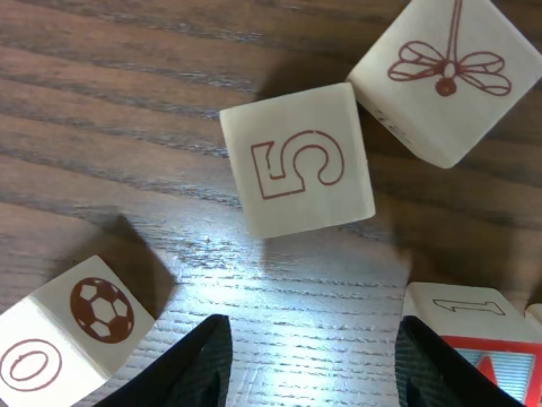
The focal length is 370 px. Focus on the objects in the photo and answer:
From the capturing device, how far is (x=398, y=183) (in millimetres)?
107

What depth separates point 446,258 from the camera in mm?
110

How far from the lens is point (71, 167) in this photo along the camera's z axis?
0.120 meters

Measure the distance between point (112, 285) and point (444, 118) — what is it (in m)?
0.107

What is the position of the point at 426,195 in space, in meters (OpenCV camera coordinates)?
(0.047, -0.003, 0.107)

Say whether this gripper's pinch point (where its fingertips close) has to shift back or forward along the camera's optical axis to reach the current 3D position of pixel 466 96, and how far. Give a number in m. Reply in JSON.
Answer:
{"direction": "back", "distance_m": 0.023}

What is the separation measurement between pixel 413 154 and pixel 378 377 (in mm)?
77

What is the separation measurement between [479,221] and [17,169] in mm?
144

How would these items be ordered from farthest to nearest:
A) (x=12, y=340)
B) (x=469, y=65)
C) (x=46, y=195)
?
(x=46, y=195) → (x=12, y=340) → (x=469, y=65)

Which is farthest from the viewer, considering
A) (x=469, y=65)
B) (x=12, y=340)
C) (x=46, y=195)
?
(x=46, y=195)

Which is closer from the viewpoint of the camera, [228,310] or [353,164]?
[353,164]

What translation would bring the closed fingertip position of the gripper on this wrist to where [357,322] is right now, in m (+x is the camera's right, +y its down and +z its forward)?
(0.019, 0.006, 0.024)

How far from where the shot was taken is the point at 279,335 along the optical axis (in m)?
0.124

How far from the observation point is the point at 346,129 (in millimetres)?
76

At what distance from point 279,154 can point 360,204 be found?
0.021 m

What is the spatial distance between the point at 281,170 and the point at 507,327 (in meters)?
0.071

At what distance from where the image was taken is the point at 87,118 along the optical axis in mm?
116

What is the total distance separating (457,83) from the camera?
0.072 meters

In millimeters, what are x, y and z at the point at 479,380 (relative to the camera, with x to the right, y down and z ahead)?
(35, 30, 59)

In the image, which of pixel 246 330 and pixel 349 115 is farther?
pixel 246 330

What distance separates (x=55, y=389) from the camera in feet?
0.334

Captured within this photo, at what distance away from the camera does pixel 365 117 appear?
0.342 ft

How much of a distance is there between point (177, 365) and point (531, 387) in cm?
8.5

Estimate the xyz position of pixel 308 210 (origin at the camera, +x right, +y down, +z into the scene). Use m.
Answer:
(0.009, 0.002, 0.081)

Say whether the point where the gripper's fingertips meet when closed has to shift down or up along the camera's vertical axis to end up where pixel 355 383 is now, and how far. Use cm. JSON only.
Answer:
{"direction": "down", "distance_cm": 2.9}

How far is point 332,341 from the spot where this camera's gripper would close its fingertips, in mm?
32

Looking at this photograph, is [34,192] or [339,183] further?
[34,192]
